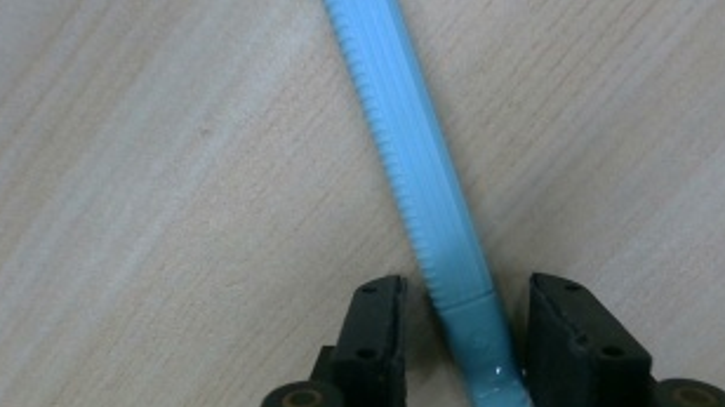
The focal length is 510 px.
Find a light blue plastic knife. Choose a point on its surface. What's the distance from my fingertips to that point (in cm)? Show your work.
Where the fingertips would meet: at (472, 308), depth: about 11.2 cm
Light blue plastic knife: at (373, 36), depth: about 8.3 cm
Ahead = object depth - fingertip depth = 8.3 - 11.2 = -2.9 cm
Right of the fingertips: about -1.9 cm
Down from the fingertips: about -4.6 cm
Distance = sqrt(ahead^2 + right^2 + down^2) = sqrt((-2.9)^2 + (-1.9)^2 + (-4.6)^2) = 5.8 cm
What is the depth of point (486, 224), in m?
0.103
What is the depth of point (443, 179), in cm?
9.4
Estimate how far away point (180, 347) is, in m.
0.110
